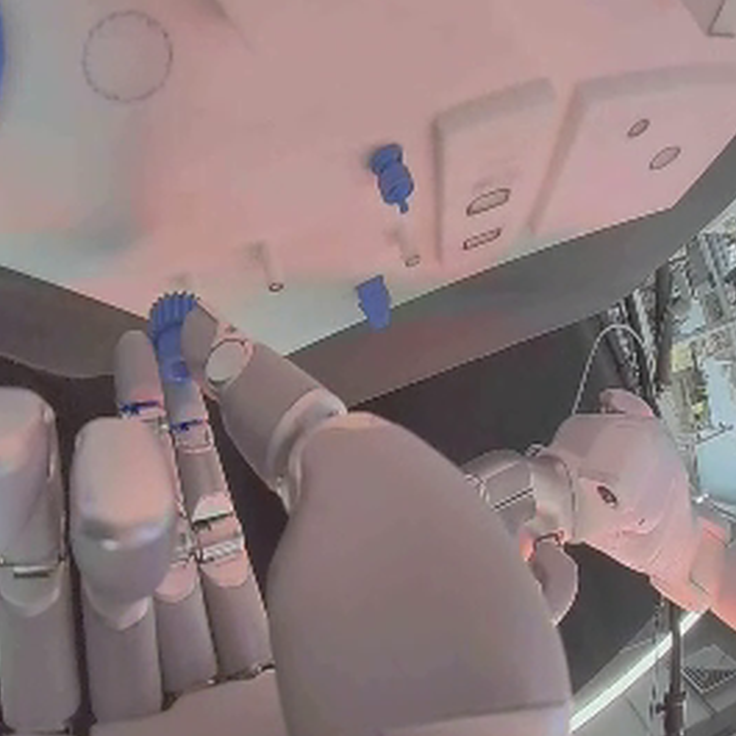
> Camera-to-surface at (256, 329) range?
264 mm.
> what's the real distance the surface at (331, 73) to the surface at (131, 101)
60 mm.
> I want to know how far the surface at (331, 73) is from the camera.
109 mm.
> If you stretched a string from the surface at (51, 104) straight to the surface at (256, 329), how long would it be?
198 mm.
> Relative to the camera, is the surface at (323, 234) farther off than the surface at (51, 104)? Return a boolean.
True
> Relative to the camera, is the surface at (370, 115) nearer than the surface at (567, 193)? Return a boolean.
True
